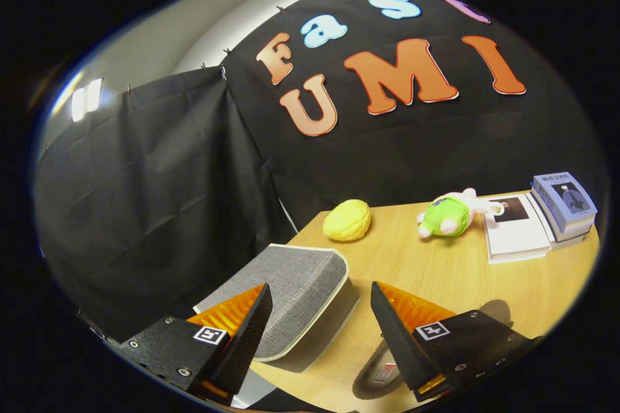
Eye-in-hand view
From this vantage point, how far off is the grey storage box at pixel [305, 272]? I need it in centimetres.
29.2 centimetres

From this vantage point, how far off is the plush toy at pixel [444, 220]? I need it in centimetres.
39.9 centimetres

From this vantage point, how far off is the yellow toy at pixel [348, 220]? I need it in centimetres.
60.6 centimetres

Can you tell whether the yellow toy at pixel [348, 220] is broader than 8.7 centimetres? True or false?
true

